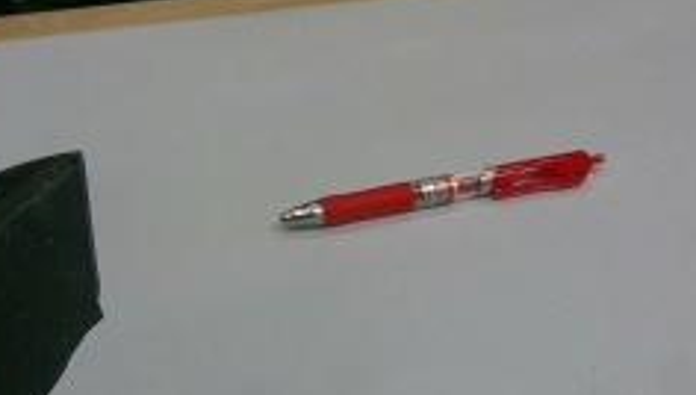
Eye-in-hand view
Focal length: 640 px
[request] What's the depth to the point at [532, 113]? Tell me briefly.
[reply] I'd say 0.335 m.
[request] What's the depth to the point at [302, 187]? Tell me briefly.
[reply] I'd say 0.282 m.
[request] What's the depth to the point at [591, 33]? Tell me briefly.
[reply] I'd say 0.417 m.
